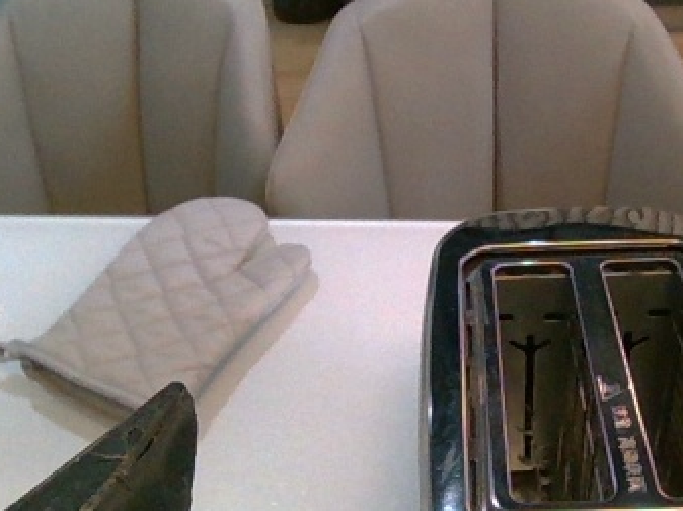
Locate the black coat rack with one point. Can't see any black coat rack.
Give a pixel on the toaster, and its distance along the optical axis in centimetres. (633, 451), 30 cm
